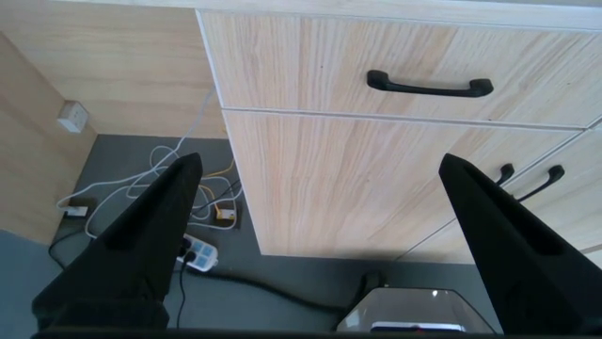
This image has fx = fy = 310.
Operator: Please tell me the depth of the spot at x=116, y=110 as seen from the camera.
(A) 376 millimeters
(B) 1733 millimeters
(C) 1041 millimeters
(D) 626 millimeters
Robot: (C)
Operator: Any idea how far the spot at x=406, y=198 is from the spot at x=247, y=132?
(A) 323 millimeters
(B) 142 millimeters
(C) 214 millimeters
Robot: (A)
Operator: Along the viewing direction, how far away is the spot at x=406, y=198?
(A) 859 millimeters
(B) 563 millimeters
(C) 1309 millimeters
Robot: (B)
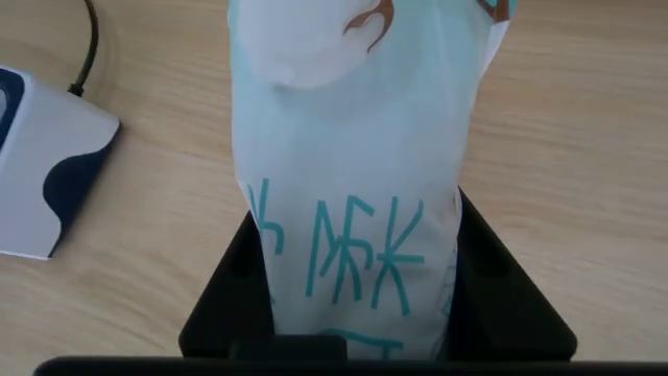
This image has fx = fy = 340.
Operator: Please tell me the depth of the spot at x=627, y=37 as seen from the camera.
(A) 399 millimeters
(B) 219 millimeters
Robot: (B)
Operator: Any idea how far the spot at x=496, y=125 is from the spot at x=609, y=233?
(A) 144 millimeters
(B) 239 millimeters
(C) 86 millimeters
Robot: (C)
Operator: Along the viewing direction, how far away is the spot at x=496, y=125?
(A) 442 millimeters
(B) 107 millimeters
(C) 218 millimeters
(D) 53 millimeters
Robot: (C)
